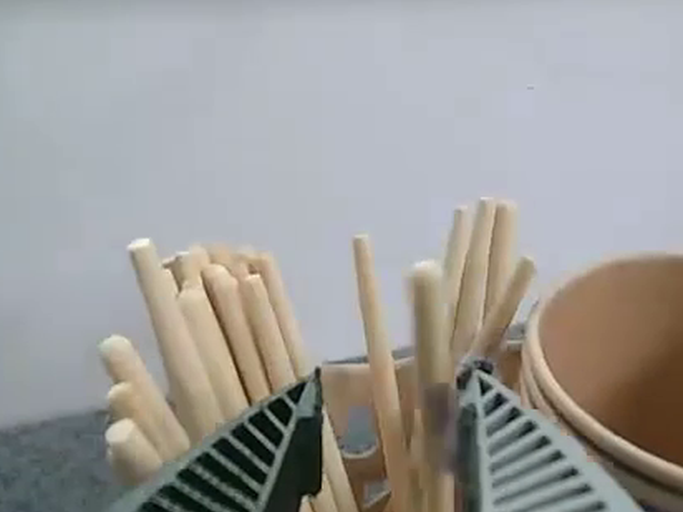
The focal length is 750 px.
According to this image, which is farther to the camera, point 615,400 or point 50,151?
point 50,151

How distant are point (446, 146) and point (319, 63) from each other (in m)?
0.085

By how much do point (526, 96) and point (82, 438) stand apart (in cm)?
29.2

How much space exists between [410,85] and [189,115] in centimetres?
11.0

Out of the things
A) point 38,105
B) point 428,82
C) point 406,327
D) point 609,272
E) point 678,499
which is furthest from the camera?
point 406,327

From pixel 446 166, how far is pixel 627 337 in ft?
0.751

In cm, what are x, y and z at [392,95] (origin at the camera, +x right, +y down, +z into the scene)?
(2.5, -8.0, 37.6)

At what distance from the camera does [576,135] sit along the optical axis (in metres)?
0.422

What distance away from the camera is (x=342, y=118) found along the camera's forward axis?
14.70 inches

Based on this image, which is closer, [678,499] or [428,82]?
[678,499]

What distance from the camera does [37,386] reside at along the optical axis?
1.256 feet

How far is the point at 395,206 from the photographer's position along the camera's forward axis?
0.406m

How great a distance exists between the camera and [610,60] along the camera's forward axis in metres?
0.407

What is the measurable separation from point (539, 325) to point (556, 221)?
0.294 meters

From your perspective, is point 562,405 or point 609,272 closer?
point 562,405

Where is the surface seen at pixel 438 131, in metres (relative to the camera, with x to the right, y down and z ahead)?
(0.051, -0.065, 0.394)

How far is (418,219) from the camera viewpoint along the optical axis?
414 millimetres

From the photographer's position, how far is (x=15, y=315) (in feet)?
1.192

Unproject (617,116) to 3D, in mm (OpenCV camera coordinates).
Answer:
(156, -79, 426)

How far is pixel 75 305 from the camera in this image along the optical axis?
371 millimetres

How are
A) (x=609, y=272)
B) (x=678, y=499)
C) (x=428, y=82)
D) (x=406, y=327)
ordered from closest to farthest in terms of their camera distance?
(x=678, y=499)
(x=609, y=272)
(x=428, y=82)
(x=406, y=327)

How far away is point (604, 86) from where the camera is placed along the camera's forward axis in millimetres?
414

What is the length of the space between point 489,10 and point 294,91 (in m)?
0.105
